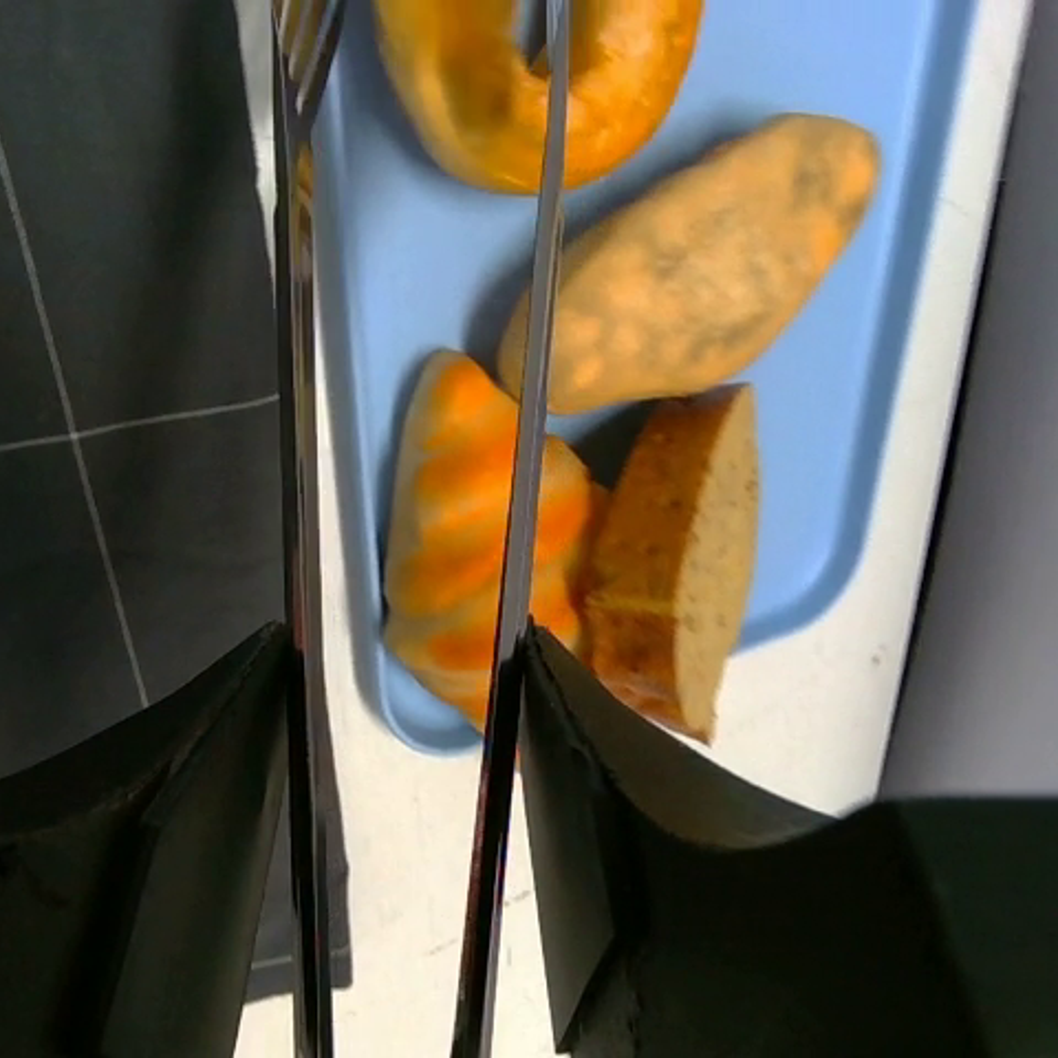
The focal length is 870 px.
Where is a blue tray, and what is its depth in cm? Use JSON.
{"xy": [895, 276], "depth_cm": 31.7}
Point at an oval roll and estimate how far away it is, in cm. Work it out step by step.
Pixel: (708, 254)
Edges: (654, 187), (764, 353)
Apparent span = √((764 − 654)² + (353 − 187)²) = 199 px
Real span ≈ 5.8 cm
Distance from the camera = focal length × real span / apparent span = 870 × 5.8 / 199 = 25.4 cm
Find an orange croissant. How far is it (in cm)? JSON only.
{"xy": [450, 521], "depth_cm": 23.1}
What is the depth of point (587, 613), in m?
0.232
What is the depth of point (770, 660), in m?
0.376
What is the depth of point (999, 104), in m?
0.317
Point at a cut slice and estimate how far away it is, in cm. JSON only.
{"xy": [684, 554], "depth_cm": 22.4}
